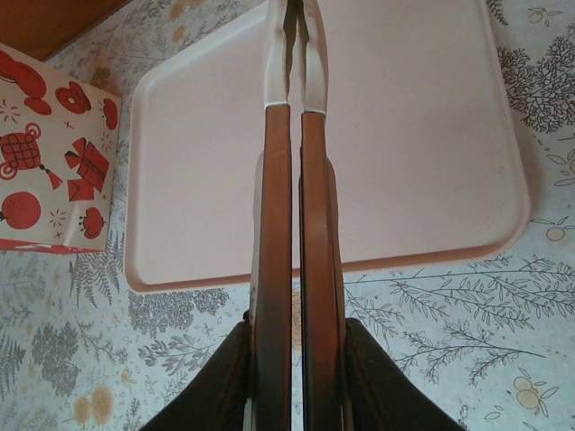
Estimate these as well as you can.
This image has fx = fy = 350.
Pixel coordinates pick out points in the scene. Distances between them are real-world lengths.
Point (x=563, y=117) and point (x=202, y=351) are 32.8 centimetres apart.
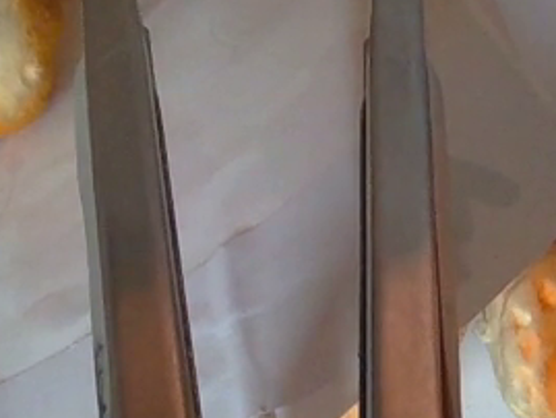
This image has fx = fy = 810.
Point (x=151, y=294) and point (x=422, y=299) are 2.6 centimetres apart.
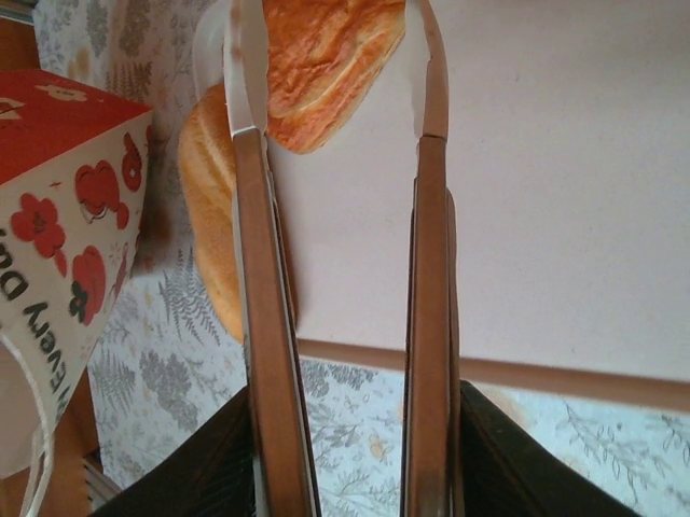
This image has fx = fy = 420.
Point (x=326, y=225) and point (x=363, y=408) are 13.0 centimetres apart.
